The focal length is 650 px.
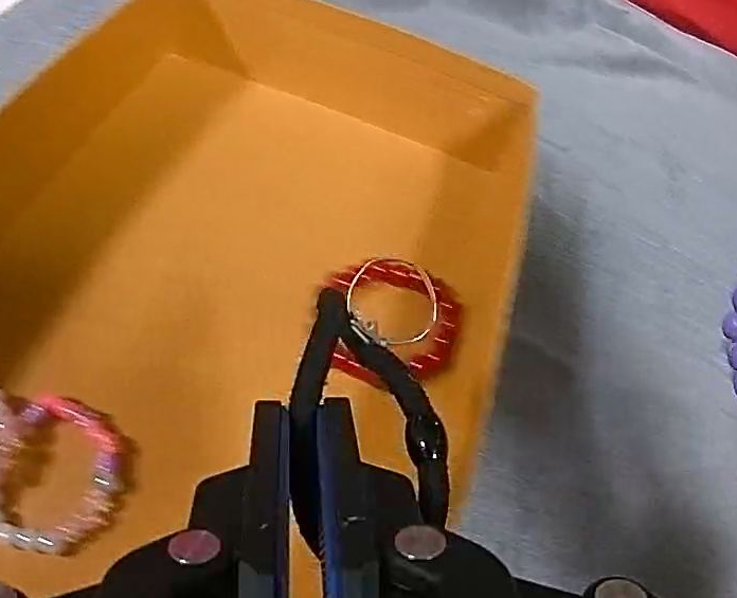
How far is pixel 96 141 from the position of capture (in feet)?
0.940

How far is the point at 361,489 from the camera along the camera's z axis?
0.095 m

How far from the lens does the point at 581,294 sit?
32.0 cm

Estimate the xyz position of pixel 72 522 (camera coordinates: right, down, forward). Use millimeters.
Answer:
(-92, 73, 183)

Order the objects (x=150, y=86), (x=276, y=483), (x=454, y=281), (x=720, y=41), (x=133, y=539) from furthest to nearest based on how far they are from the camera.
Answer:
(x=720, y=41), (x=150, y=86), (x=454, y=281), (x=133, y=539), (x=276, y=483)

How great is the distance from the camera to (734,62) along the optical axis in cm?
62.9

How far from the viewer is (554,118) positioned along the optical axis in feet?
1.354

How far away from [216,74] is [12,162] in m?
0.144

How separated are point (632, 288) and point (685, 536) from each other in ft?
0.449

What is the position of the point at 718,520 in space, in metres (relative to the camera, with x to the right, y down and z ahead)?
(0.165, 0.104, 0.260)

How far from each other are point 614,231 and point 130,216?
261mm

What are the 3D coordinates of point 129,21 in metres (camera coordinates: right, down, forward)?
(-0.112, -0.132, 0.275)

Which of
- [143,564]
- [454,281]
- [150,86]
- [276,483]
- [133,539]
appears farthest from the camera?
[150,86]

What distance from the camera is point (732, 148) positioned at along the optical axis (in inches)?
18.74

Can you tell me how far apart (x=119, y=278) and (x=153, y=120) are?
102 mm

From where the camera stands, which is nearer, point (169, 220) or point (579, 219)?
point (169, 220)

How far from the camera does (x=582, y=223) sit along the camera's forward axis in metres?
0.352

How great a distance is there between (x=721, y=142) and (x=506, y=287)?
1.234ft

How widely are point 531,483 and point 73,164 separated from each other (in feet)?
0.803

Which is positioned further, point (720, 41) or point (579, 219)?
point (720, 41)

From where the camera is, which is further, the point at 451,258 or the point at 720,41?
the point at 720,41

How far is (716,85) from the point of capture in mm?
553

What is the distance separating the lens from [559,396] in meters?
0.279
